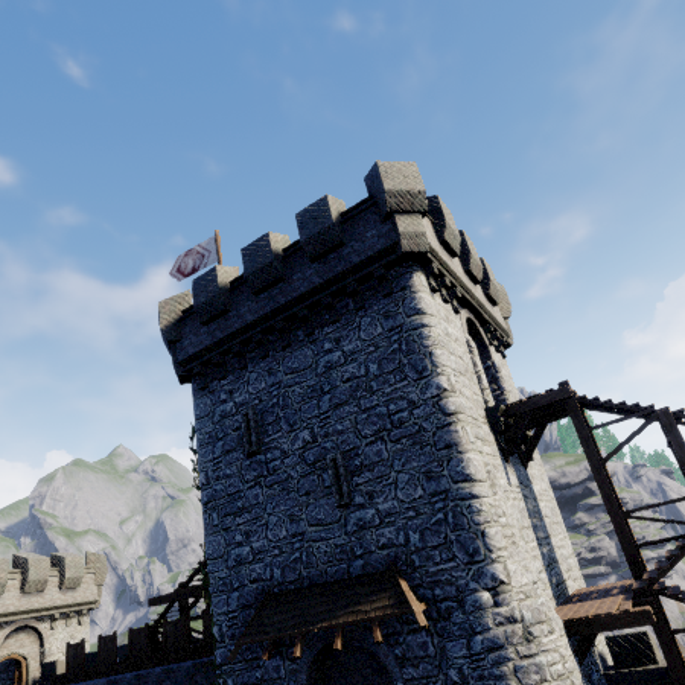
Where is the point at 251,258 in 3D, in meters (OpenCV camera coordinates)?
(-3.09, -2.89, 17.40)

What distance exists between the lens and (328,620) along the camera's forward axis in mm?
12385

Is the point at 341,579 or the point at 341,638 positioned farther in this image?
the point at 341,579

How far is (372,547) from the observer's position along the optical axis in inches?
508

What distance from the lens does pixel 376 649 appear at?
1193 cm

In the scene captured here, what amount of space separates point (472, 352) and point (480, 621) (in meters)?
8.38

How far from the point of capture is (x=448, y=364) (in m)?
13.6

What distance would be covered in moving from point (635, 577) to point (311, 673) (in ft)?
31.2

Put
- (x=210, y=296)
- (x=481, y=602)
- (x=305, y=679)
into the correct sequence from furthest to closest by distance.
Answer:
(x=210, y=296) → (x=305, y=679) → (x=481, y=602)

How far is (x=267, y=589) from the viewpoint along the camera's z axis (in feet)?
47.2

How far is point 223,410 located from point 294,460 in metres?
3.85

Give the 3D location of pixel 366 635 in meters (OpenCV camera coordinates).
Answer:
(0.63, 7.65, 12.19)

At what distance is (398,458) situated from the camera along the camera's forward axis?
1323cm

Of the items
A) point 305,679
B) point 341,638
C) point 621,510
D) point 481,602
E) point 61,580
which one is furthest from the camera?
point 61,580

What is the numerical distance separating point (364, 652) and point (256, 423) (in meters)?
7.63

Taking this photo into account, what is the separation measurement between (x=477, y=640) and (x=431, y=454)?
14.6 feet

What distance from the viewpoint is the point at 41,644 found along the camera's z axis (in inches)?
1097

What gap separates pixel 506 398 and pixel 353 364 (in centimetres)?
705

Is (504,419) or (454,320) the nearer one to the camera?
(504,419)

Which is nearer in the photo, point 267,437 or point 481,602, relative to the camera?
point 481,602

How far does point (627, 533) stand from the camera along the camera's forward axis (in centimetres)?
1330

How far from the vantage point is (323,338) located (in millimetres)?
15920

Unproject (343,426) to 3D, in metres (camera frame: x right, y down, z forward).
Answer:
(0.06, 2.56, 14.53)
